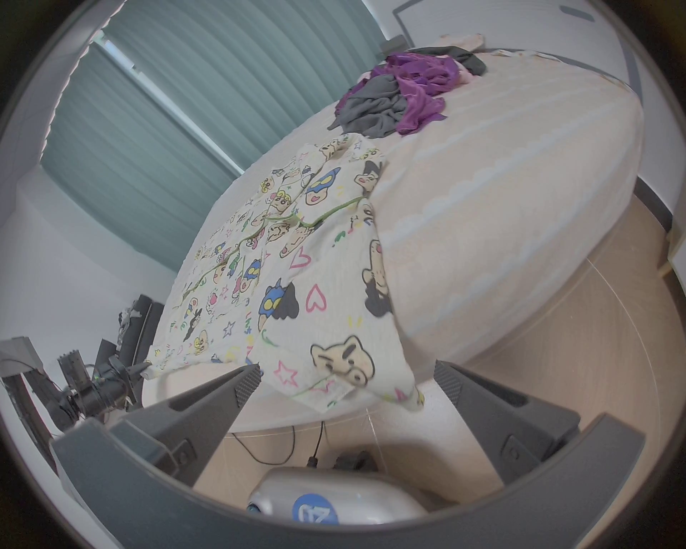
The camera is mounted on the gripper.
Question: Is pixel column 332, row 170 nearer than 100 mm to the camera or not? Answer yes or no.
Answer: no

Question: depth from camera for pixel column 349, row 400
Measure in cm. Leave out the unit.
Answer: 16.0

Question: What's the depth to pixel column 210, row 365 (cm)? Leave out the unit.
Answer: 19.5

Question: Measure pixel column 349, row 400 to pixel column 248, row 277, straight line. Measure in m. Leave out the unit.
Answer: 0.189

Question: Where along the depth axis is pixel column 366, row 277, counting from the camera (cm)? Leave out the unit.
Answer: 13.4

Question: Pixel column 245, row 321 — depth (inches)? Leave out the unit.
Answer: 7.2

